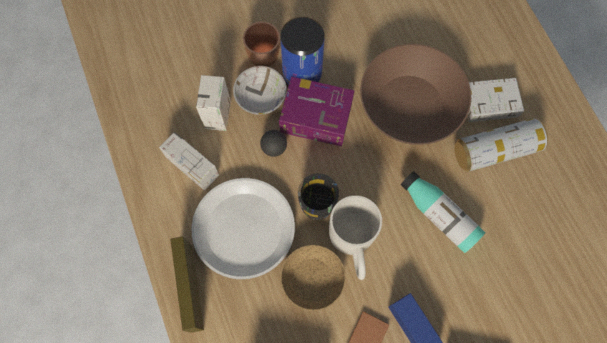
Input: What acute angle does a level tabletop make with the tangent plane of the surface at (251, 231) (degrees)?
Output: about 0°
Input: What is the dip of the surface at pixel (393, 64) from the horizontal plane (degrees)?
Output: about 55°
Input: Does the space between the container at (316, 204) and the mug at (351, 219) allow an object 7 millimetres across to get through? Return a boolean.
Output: false
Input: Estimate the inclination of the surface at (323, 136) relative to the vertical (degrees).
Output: about 0°
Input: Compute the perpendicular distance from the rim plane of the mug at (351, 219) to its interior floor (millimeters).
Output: about 80 millimetres
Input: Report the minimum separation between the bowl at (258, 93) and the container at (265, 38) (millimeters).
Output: about 7 millimetres
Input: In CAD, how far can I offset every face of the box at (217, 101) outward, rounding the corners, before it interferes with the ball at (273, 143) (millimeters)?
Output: about 62 millimetres
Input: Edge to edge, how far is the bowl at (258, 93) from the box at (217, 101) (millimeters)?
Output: about 7 millimetres
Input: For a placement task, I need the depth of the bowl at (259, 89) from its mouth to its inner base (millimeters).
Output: about 20 millimetres
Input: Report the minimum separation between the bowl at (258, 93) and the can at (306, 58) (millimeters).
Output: about 5 millimetres
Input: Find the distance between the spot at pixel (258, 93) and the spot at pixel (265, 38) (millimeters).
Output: about 102 millimetres
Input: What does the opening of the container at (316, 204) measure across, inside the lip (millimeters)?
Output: about 52 millimetres
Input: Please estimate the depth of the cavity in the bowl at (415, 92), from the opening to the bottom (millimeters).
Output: about 47 millimetres
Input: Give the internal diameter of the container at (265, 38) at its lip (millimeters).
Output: about 55 millimetres
